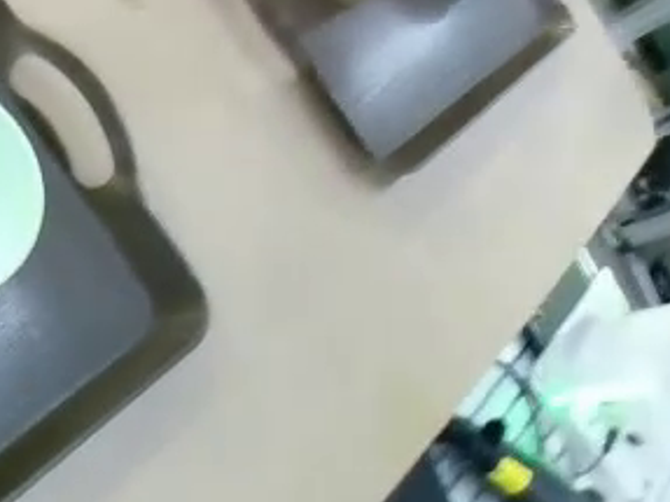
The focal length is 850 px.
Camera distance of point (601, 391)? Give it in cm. 89.1 cm
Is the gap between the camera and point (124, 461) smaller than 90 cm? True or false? true
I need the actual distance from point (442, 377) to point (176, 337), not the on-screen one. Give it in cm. 22.7 cm
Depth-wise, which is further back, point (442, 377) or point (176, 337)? point (442, 377)
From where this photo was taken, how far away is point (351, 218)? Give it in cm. 58.4 cm
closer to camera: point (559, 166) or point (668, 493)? point (559, 166)
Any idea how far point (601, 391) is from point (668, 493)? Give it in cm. 26.9 cm
